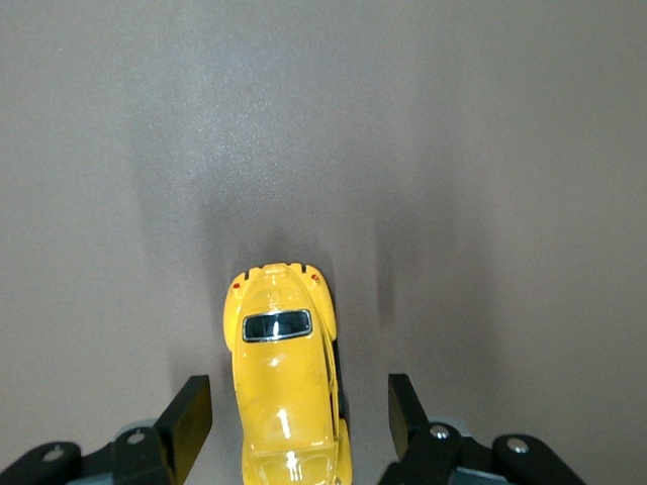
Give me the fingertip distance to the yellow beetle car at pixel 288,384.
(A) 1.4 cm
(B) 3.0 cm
(A)

